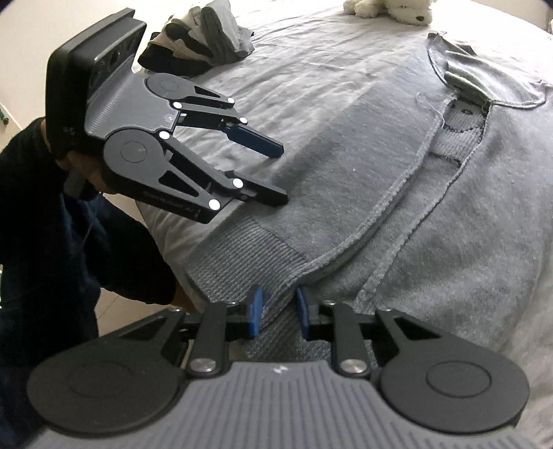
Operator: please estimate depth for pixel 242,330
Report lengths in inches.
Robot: approximately 4 inches
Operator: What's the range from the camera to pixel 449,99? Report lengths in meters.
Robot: approximately 0.20 meters
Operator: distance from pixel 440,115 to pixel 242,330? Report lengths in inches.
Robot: approximately 10 inches
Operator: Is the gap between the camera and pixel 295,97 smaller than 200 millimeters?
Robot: no
